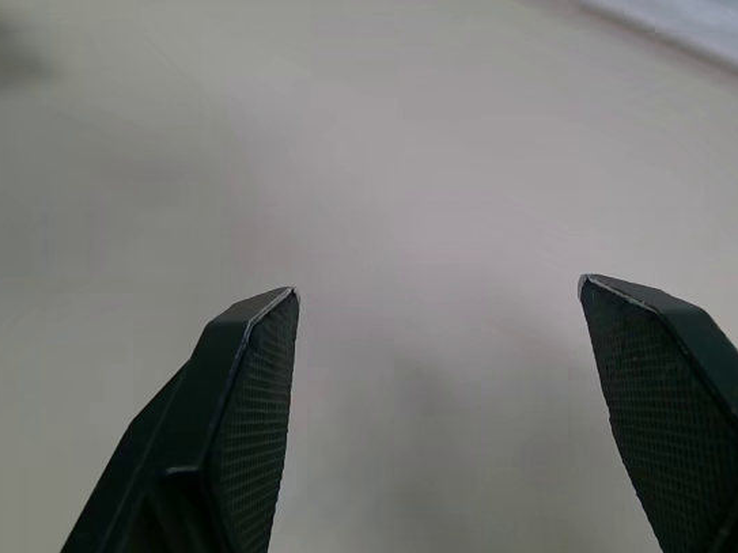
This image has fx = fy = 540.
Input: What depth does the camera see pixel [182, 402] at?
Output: It's about 6.5 centimetres away.
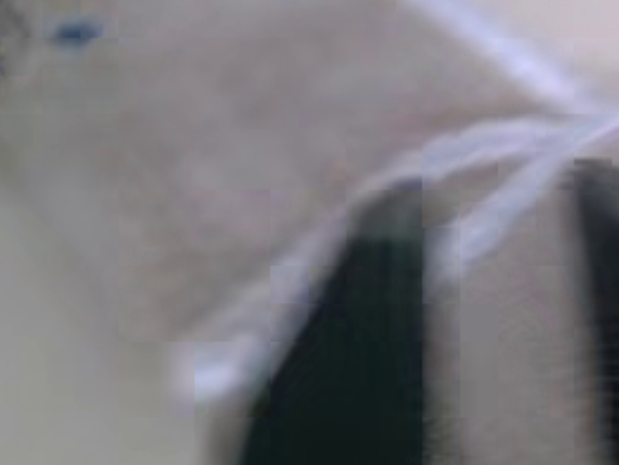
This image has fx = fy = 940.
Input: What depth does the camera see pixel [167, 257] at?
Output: It's about 20.1 centimetres away.
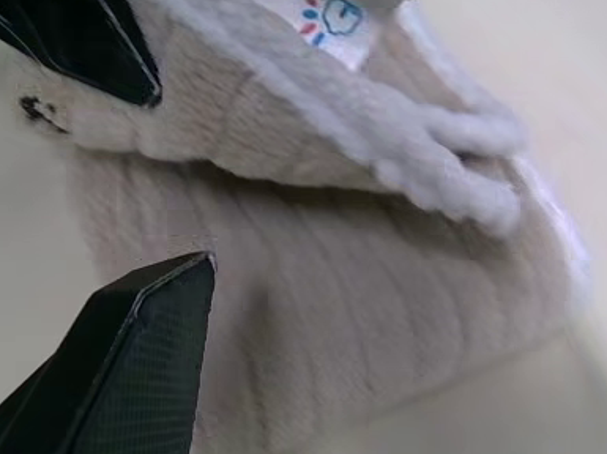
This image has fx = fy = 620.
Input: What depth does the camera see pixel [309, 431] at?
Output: It's about 13.1 centimetres away.
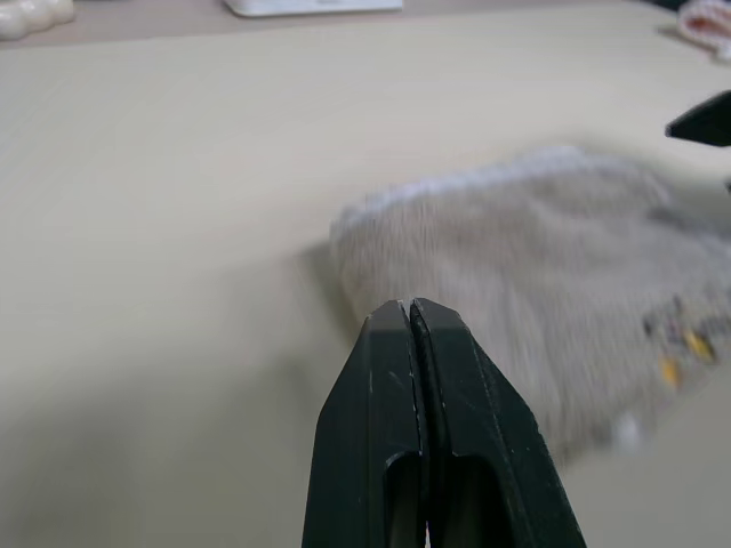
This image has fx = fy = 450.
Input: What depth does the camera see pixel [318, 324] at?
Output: It's about 15.7 centimetres away.
